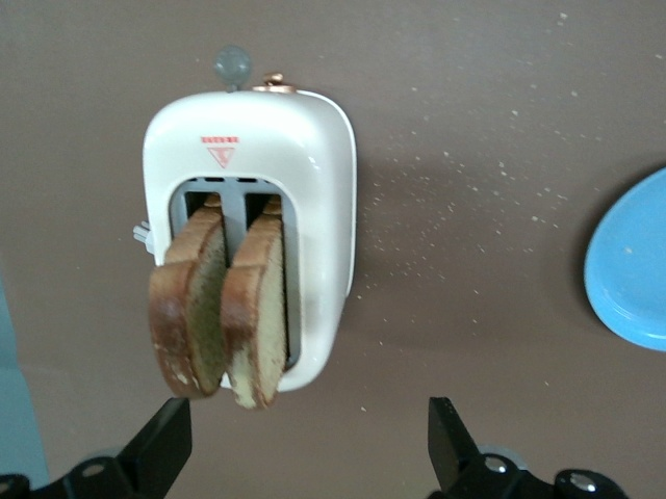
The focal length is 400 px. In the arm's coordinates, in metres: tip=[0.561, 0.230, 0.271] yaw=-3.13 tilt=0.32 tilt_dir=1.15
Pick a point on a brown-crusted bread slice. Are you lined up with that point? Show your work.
Brown-crusted bread slice: pixel (253, 290)
Where the gripper would land: (363, 214)
Error right in the image: about -0.041 m
Error up in the image: about 0.023 m (measured in the arm's xy plane; from this camera angle, the point appears below the landing spot)
Image right, in the arm's axes = (cos(yaw), sin(yaw)) = (cos(-3.13), sin(-3.13)) = (-1.000, -0.012)
Image up, in the arm's axes = (-sin(yaw), cos(yaw)) = (0.012, -1.000)
Move = error right * image right + error up * image up = -0.041 * (-1.000, -0.012) + 0.023 * (0.012, -1.000) = (0.041, -0.023) m
Goal = tip + move = (0.561, 0.230) + (0.041, -0.023) = (0.602, 0.207) m
Distance to move = sqrt(0.041^2 + (-0.023)^2) = 0.047 m
Lined up (within 0.02 m)? 0.047 >= 0.02, so no
